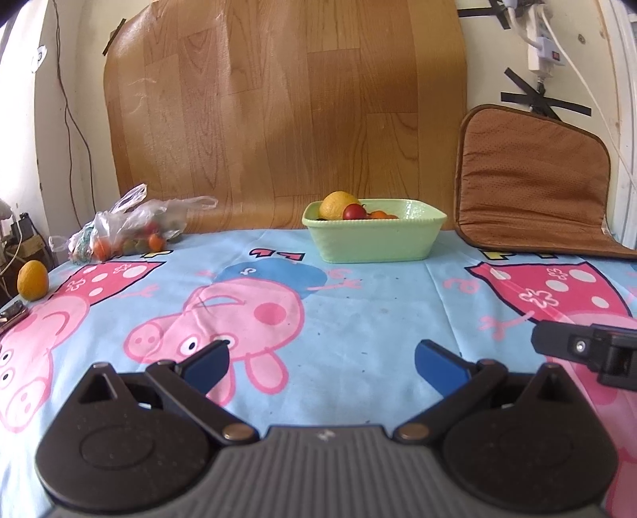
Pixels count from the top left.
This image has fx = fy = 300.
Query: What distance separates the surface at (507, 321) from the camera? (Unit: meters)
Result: Roughly 0.209 m
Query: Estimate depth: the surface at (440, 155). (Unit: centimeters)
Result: Roughly 45.9 cm
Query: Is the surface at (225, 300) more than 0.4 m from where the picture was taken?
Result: No
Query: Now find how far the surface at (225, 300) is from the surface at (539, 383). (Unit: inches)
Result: Roughly 10.3 in
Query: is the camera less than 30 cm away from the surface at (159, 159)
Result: No
